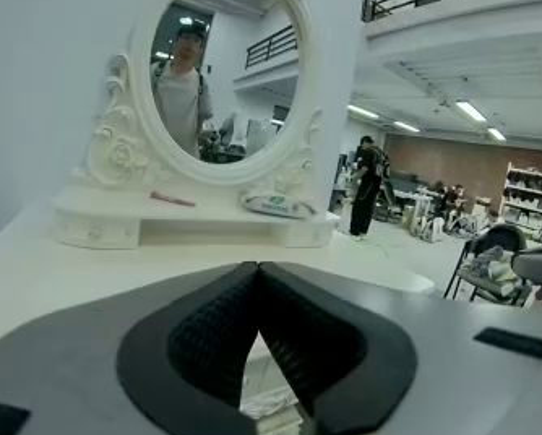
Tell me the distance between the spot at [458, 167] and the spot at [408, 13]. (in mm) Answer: 4031 millimetres
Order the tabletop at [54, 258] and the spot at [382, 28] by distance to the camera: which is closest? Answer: The tabletop at [54, 258]
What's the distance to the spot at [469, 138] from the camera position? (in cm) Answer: 451.5 centimetres
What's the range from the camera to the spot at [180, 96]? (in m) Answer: 0.524 metres
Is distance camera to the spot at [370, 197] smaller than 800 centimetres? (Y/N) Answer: Y
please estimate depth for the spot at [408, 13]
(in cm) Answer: 193.1 centimetres
